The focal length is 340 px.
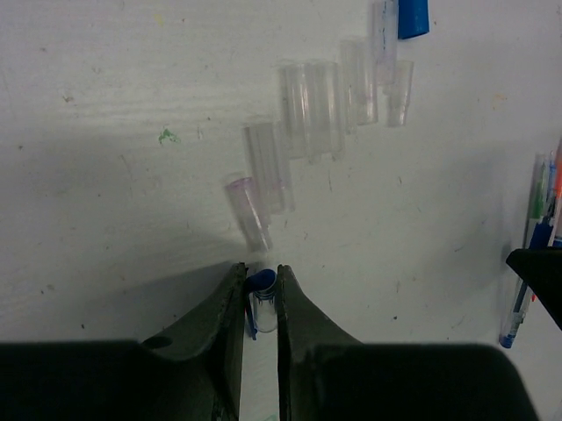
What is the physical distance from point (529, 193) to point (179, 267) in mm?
286

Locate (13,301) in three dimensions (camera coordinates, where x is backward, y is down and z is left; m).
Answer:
(-0.110, 0.029, 0.089)

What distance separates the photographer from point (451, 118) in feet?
0.70

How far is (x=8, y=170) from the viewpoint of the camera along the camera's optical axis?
10.5 cm

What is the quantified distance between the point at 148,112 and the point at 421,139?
5.99 inches

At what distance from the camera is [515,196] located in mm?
269

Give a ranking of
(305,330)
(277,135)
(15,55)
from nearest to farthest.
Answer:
1. (305,330)
2. (15,55)
3. (277,135)

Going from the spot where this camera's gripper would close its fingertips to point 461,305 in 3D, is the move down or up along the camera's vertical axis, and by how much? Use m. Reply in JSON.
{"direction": "down", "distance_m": 0.044}

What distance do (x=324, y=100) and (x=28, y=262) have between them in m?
0.13

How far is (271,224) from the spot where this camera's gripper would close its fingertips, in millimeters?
21

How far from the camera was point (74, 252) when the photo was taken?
117mm

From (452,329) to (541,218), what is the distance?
0.13 metres

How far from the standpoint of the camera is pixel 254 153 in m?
0.15

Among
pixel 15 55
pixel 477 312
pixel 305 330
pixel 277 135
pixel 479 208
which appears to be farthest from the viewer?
pixel 477 312

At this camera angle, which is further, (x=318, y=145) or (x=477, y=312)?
(x=477, y=312)

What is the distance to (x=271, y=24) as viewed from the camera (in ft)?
0.47

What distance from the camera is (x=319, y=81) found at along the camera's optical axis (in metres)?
0.16

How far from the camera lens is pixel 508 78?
24.1 cm

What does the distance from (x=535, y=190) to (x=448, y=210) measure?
119mm

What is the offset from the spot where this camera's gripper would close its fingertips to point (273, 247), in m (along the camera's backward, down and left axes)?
(-0.011, -0.008, -0.002)

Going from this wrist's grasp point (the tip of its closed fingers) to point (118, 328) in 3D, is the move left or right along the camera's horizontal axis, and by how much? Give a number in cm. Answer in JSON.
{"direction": "left", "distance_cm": 5.5}

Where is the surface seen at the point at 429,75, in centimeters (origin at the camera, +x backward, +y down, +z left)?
(-19.8, -8.0, -8.3)

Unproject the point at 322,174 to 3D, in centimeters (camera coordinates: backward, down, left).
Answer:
(-16.8, -1.9, -1.8)

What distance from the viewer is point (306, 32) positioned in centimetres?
15.2

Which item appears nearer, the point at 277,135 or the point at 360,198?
the point at 277,135

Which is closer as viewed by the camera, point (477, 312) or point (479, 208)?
point (479, 208)
